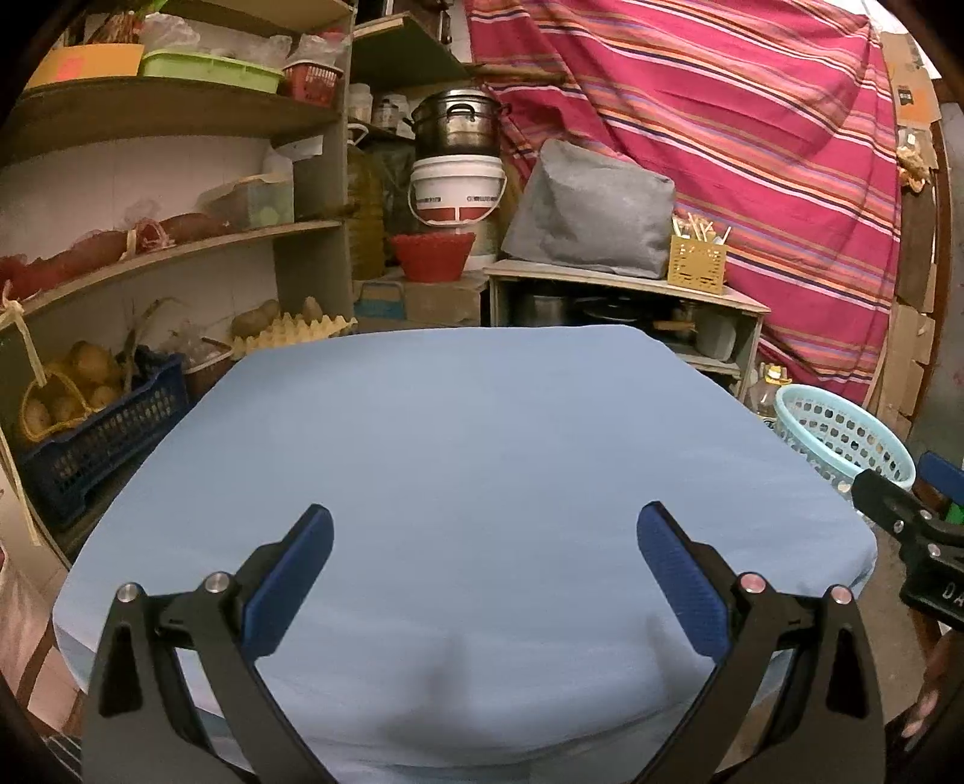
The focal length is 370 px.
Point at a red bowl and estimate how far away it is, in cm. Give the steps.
Position in the image: (431, 254)
Opposite edges: (397, 260), (469, 254)
Size in the image = √((469 − 397)² + (260 − 254)²) = 72 px
Real size ≈ 18.7 cm
Distance = focal length × real size / size in the image = 370 × 18.7 / 72 = 96.1 cm
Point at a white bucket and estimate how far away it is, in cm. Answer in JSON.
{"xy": [458, 187], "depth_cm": 97.6}
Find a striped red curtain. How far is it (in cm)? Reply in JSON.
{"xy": [754, 151], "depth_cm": 81.0}
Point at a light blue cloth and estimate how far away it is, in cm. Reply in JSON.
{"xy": [458, 435], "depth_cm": 34.8}
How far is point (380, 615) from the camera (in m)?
0.179
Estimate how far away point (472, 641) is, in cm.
16.6
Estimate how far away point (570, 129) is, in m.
0.962
